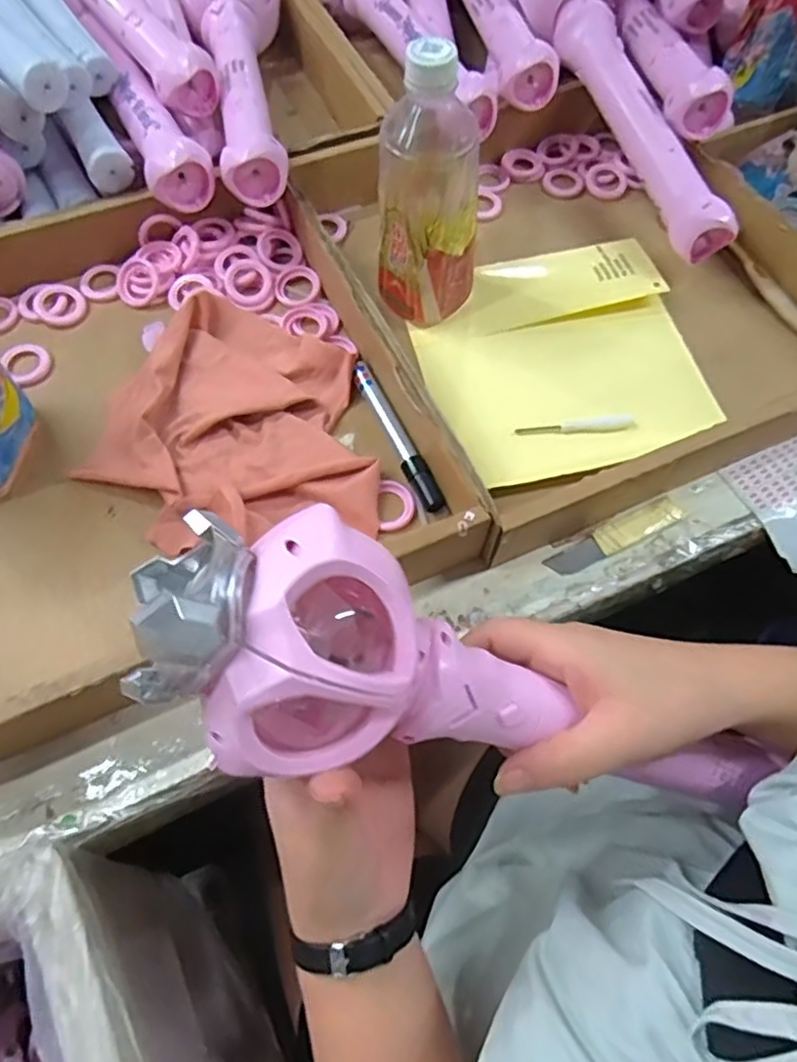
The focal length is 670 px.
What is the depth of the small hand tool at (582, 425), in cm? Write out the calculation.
Edge pixels: (515, 434), (635, 421)
Physical size across the view ≈ 8.7 cm
Size in pixels = √((635 - 515)² + (434 - 421)²) = 121 px
Distance from the camera = focal length × physical size / size in pixels = 670 × 8.7 / 121 = 48.2 cm
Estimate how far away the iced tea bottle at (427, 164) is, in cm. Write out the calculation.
Edge pixels: (433, 36), (424, 328)
Physical size across the view ≈ 20.0 cm
Size in pixels = √((433 - 424)² + (328 - 36)²) = 292 px
Distance from the camera = focal length × physical size / size in pixels = 670 × 20.0 / 292 = 45.9 cm
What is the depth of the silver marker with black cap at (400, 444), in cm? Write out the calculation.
Edge pixels: (357, 362), (439, 513)
Physical size across the view ≈ 12.1 cm
Size in pixels = √((439 - 357)² + (513 - 362)²) = 172 px
Distance from the camera = focal length × physical size / size in pixels = 670 × 12.1 / 172 = 47.1 cm
